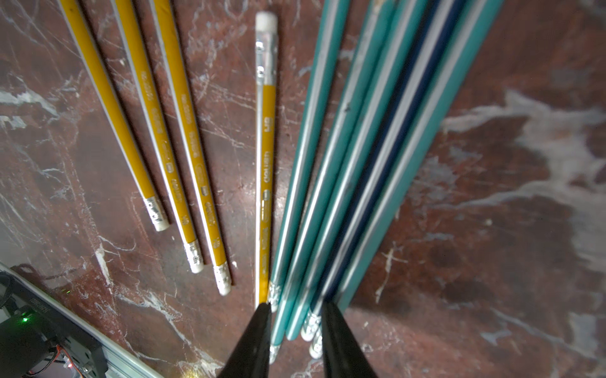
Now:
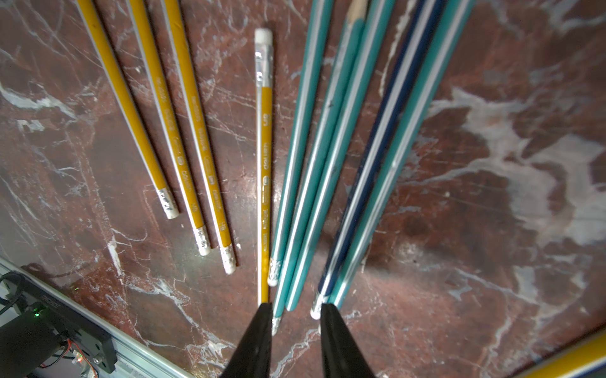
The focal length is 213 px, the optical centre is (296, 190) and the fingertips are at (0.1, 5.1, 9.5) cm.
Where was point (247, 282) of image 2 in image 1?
[243, 304]
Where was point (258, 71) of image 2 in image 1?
[259, 65]
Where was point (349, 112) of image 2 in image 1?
[370, 118]
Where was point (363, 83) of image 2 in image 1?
[390, 82]
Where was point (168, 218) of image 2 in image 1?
[156, 229]
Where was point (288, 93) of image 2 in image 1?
[295, 93]
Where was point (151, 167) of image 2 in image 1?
[138, 173]
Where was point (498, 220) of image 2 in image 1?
[553, 257]
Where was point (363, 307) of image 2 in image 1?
[376, 342]
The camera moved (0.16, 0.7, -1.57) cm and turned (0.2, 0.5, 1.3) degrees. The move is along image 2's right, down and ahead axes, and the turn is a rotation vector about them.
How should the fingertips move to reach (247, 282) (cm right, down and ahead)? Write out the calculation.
In image 1: (243, 304)
Lens distortion: small
Without the rotation = (243, 304) rotated by (-0.2, -0.5, -1.3) degrees = (244, 306)
Disparity in y = 306 - 282 = 24 px
Pixels from centre = 306 - 190 = 116 px
Depth = (focal length * move down - pixels from centre * move ahead) / disparity = (213 * 0.7 - 116 * (-1.57)) / 24 = (149.1 - (-182.12)) / 24 = 331.22 / 24 = 13.8 cm
Right of the camera ≈ -3.2 cm
Down from the camera ≈ 5.6 cm
From the fingertips = (right, down, depth) - fingertips = (-3.2, 5.6, 13.8) - (0.1, 5.1, 9.5) = (-3.3, 0.5, 4.3) cm
Between the fingers? no
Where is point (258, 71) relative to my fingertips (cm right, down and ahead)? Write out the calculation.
In image 1: (259, 65)
Lens distortion: small
Without the rotation = (259, 65) rotated by (-0.2, -0.5, -1.3) degrees = (254, 67)
Disparity in x = 254 - 258 = -4 px, too small to triangulate
Estimated depth ≈ 8.8 cm
Right of the camera ≈ -1.6 cm
Down from the camera ≈ -4.6 cm
From the fingertips = (right, down, depth) - fingertips = (-1.6, -4.6, 8.8) - (0.1, 5.1, 9.5) = (-1.7, -9.7, -0.7) cm
Between the fingers? no
